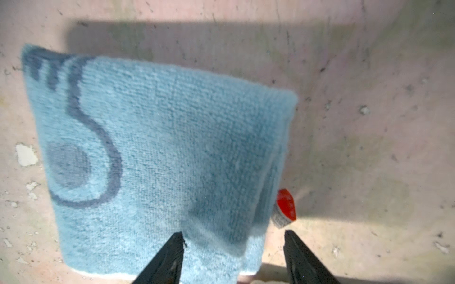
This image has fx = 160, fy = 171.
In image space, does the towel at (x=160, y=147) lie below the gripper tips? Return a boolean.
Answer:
false
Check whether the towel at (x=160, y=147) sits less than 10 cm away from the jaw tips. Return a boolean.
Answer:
true
